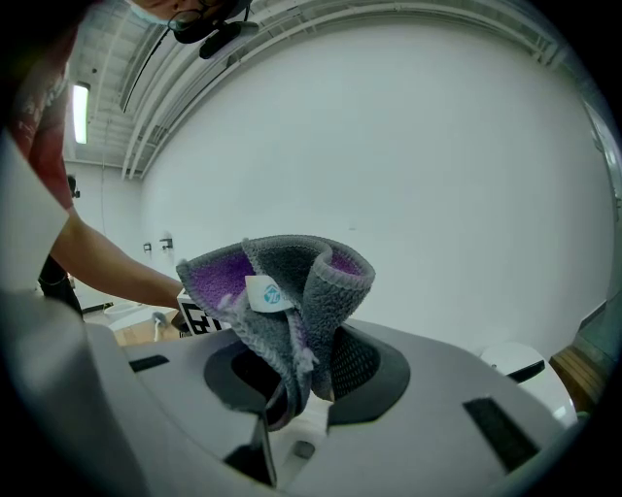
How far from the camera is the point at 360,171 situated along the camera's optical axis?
0.510 m

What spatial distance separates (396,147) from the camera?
1.478ft

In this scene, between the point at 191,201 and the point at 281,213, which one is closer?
the point at 281,213

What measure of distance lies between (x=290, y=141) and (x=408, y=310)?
88.8cm

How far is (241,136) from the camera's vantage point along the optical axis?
720 mm

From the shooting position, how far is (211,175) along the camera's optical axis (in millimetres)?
825

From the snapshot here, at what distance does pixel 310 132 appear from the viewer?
22.41 inches

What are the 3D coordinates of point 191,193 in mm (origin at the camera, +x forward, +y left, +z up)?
(923, 925, 411)

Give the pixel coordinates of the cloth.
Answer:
[277, 287]

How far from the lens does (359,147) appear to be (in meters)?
0.502

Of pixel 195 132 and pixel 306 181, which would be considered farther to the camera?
pixel 195 132

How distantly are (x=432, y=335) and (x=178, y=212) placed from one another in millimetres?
1880

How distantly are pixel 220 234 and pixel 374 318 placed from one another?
0.920 m

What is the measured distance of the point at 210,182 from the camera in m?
0.830

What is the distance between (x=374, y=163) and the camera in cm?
48.7

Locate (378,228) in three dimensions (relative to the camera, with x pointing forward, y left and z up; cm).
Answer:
(49.8, -24.4, 6.4)

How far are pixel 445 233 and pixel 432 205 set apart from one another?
0.358ft
